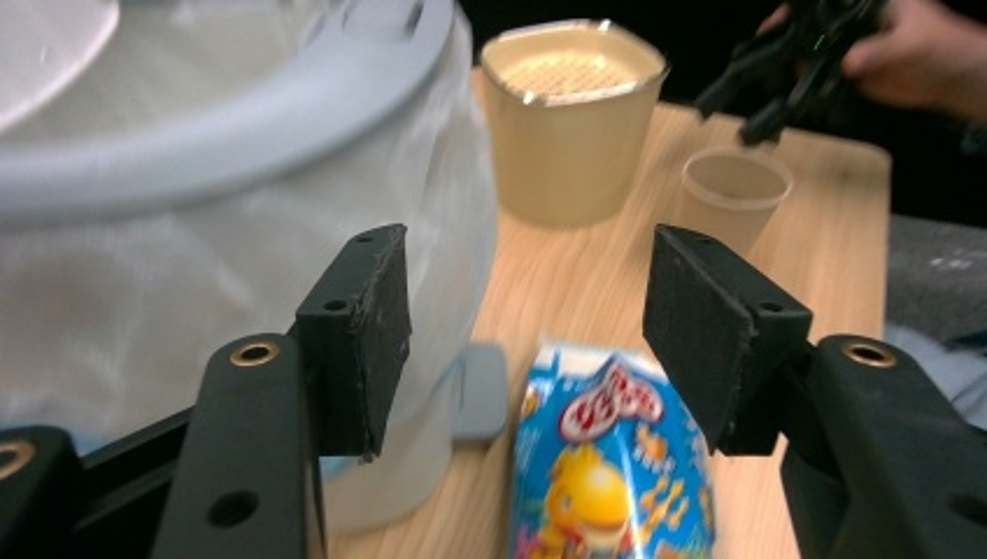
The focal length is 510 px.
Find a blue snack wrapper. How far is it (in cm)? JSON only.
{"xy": [611, 499], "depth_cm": 24.3}
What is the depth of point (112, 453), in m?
0.063
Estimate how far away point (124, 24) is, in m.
0.229
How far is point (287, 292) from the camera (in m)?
0.128
